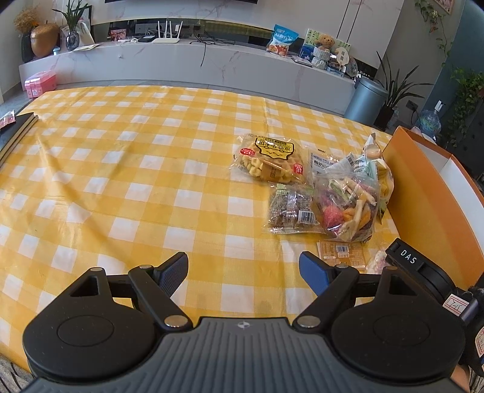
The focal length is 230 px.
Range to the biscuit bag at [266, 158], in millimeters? approx. 299 mm
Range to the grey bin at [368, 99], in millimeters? approx. 1276 mm
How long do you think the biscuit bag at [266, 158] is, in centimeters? approx. 10 cm
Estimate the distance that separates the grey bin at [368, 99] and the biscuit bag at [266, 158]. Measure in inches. approx. 57 in
